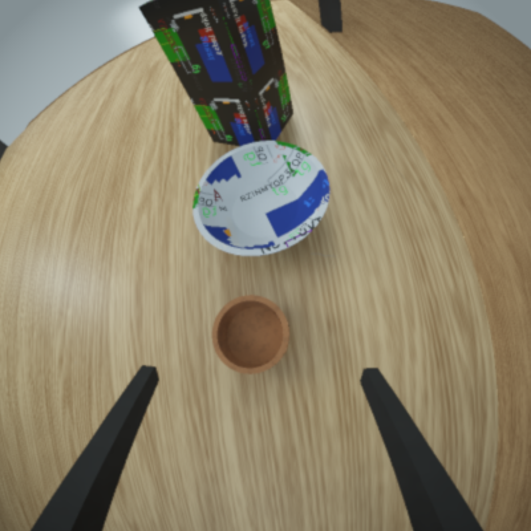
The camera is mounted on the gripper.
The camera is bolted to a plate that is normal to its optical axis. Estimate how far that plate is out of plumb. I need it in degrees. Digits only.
68

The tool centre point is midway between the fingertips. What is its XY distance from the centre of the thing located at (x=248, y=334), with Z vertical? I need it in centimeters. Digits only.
2.8

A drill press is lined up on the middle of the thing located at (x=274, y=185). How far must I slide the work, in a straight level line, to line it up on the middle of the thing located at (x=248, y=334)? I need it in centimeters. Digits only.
10.0

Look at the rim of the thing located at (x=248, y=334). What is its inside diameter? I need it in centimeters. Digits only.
4.3

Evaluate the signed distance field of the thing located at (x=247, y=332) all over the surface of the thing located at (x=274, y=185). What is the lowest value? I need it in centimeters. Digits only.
2.5

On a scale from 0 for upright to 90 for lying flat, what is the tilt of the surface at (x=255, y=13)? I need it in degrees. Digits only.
0

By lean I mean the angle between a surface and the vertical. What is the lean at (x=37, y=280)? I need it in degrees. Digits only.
90

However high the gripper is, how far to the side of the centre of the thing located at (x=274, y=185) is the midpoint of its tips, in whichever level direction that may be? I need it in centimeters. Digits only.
12.4

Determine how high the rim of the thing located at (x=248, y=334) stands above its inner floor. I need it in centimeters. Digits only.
1.5

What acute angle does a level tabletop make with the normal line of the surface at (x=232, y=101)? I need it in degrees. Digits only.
0

